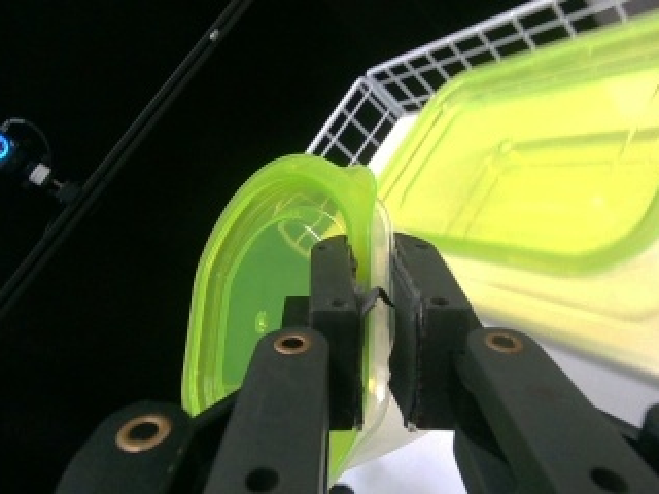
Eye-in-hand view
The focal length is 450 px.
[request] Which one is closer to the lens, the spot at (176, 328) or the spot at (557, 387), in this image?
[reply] spot at (557, 387)
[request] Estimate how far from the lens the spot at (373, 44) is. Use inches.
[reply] 50.5
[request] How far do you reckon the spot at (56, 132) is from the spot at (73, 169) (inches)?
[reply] 3.4
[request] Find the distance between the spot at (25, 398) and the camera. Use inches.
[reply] 41.3
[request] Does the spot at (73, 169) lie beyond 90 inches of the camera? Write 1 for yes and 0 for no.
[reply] 0
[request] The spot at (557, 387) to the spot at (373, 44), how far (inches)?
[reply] 53.7
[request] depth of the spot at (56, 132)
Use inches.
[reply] 39.2
